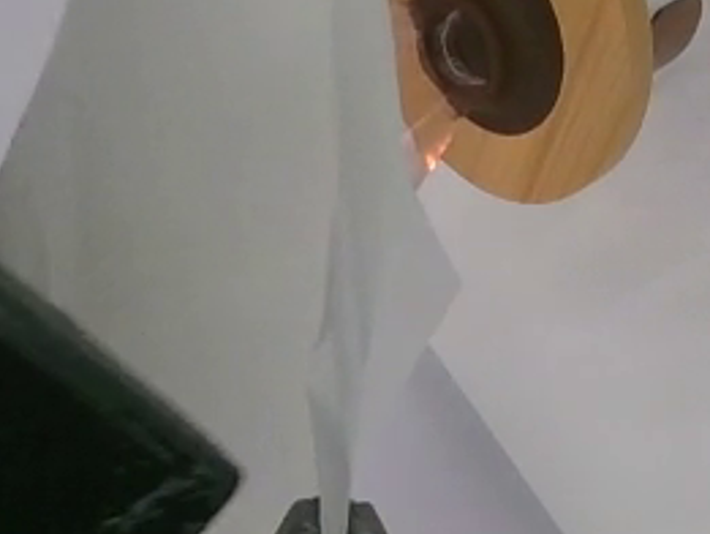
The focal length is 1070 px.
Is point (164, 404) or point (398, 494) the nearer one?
Point (164, 404)
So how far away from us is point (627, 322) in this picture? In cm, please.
About 58.7 centimetres
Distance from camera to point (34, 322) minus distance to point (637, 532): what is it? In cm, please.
About -56.9 centimetres
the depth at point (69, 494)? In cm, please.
About 10.8 centimetres
